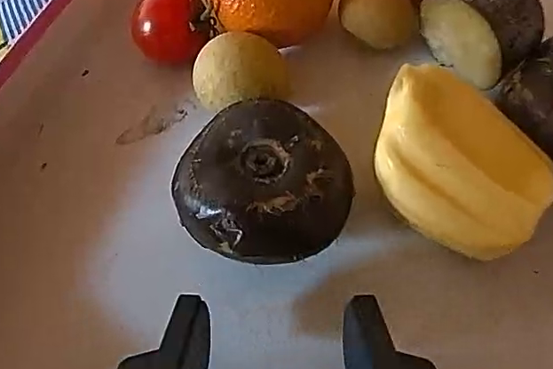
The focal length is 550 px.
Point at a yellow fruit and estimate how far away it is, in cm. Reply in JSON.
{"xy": [456, 167], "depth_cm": 11.6}
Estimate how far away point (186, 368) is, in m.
0.098
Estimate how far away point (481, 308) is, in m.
0.128
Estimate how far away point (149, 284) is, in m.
0.144
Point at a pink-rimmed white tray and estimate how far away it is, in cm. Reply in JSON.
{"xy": [37, 256], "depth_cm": 15.1}
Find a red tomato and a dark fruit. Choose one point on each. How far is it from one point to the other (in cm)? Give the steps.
Red tomato: at (170, 23), depth ≈ 16.2 cm
Dark fruit: at (264, 188), depth ≈ 12.3 cm
Offset in the image plane ≈ 5.7 cm
Depth offset = 16.2 - 12.3 = 3.9 cm
Distance = sqrt(offset in the image plane^2 + depth offset^2) = sqrt(5.7^2 + 3.9^2) = 6.9 cm
